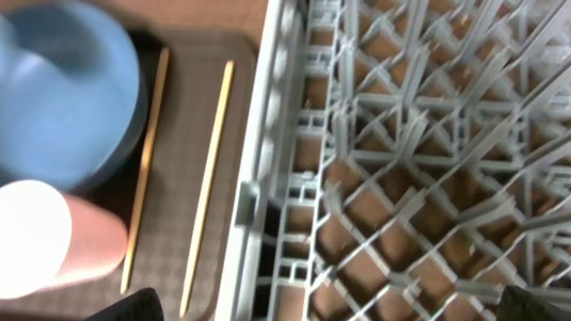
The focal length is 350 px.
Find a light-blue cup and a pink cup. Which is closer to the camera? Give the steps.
Light-blue cup: at (65, 100), depth ~ 35.0 cm
Pink cup: at (53, 238), depth ~ 23.0 cm
Compare the depths: 23.0 < 35.0
Closer: pink cup
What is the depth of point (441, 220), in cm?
29.5
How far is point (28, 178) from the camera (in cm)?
33.2
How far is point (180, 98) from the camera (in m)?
0.341
